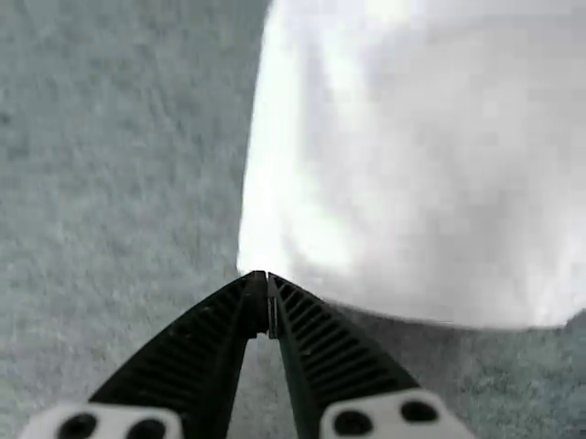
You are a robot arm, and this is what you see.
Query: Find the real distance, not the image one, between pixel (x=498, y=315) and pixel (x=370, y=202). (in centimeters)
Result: It's about 9.7 centimeters.
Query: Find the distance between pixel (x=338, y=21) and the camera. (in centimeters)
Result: Around 15.8 centimeters.
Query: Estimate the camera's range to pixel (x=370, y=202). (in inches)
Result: About 7.4 inches from the camera.
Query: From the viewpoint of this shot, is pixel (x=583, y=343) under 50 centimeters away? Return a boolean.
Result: True
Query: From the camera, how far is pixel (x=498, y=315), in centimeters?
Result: 21.7 centimeters, roughly.
